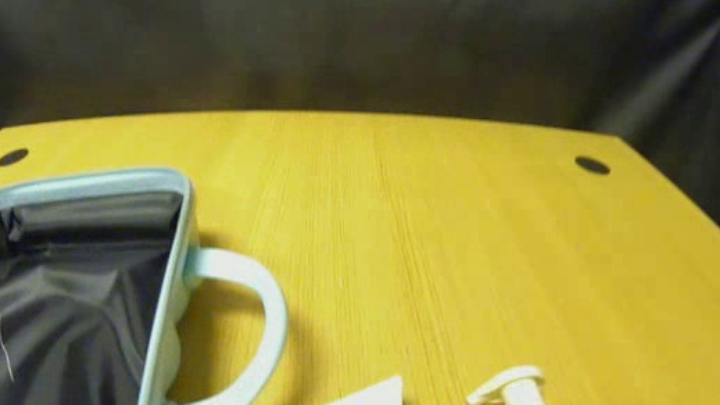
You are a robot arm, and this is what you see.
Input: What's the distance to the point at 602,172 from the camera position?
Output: about 540 millimetres
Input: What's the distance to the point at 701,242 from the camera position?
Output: about 406 millimetres
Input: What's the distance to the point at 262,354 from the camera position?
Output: about 202 millimetres
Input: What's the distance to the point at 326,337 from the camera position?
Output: about 282 millimetres
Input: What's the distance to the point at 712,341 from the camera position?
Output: about 274 millimetres
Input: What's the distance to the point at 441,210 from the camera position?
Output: about 429 millimetres
